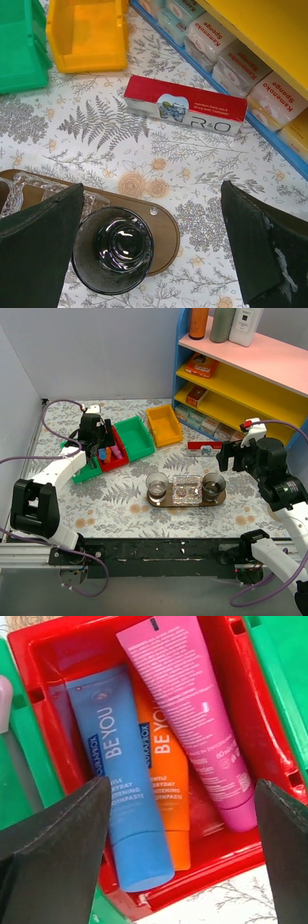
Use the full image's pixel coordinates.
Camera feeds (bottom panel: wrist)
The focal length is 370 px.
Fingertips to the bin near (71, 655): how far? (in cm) The bin near (71, 655) lies roughly 12.3 cm from the fingertips.
